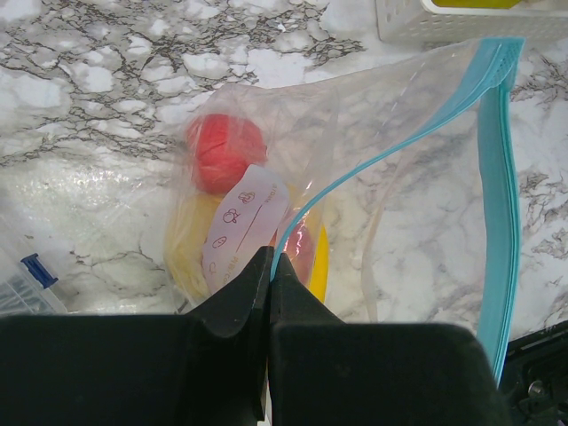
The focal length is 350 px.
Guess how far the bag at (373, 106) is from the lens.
364 mm

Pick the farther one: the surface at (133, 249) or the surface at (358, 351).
the surface at (133, 249)

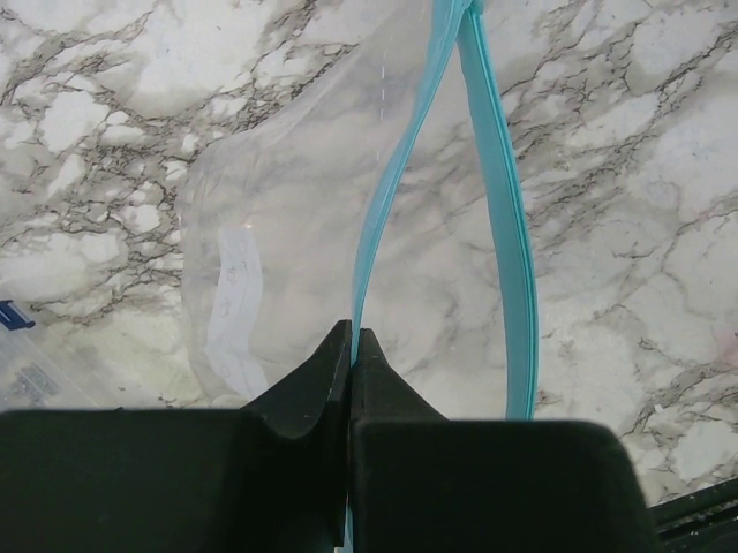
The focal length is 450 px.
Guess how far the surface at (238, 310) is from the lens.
357 mm

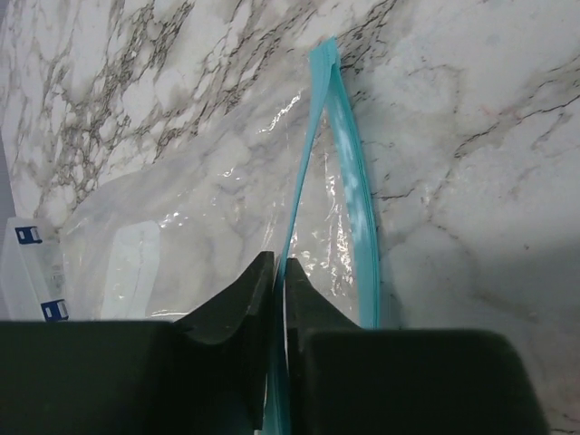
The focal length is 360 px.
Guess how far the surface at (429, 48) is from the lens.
153 mm

